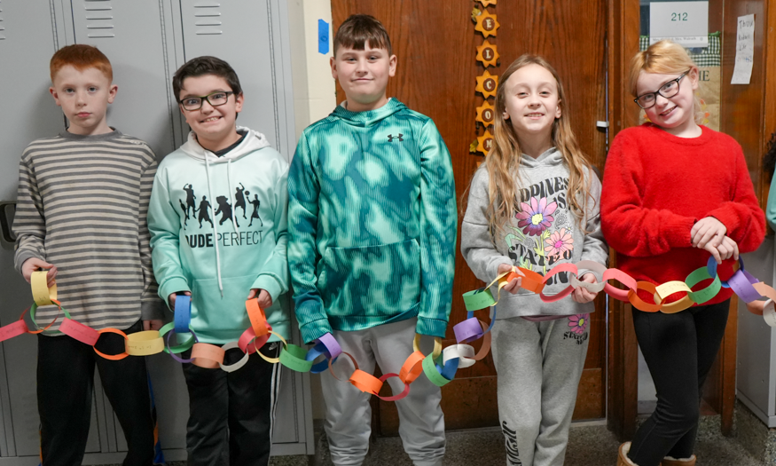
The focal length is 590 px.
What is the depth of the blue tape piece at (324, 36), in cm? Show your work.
Edges: (323, 19), (323, 54)
Physical size ≈ 13.8 cm
Size in pixels = 54 - 19 = 35 px
Depth = focal length × physical size / size in pixels = 590 × 13.8 / 35 = 232.6 cm
